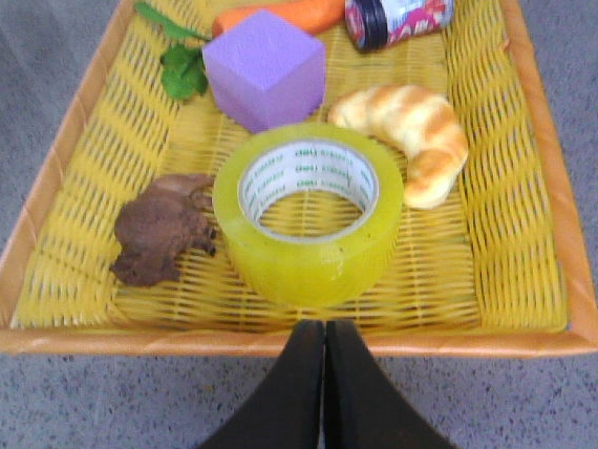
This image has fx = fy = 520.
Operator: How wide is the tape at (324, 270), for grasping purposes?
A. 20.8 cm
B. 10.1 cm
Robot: B
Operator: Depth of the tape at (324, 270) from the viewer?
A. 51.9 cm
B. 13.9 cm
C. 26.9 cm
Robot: C
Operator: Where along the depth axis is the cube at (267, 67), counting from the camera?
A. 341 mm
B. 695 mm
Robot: A
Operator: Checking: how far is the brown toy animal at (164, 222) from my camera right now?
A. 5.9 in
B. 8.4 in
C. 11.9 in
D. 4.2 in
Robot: C
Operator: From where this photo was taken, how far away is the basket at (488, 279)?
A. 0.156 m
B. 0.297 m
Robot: B
